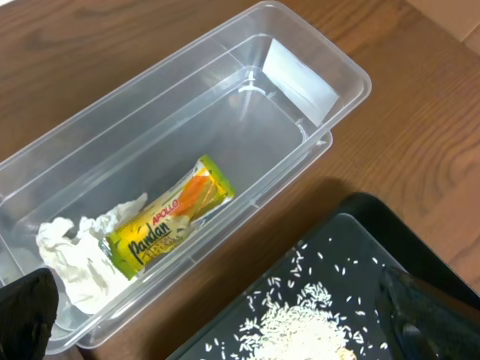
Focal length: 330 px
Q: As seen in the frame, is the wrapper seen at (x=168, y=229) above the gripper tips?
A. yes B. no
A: A. yes
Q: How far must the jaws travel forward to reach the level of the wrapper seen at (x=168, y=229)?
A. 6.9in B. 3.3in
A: A. 6.9in
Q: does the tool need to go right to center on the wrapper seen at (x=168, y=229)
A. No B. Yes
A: A. No
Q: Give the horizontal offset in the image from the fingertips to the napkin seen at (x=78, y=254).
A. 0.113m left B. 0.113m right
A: A. 0.113m left
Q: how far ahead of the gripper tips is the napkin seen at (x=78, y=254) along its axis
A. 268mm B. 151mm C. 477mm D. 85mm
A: B. 151mm
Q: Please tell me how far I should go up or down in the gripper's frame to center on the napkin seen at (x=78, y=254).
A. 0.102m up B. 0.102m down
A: B. 0.102m down
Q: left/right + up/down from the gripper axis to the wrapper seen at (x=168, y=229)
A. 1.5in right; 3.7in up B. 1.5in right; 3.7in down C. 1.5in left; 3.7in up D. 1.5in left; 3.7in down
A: D. 1.5in left; 3.7in down
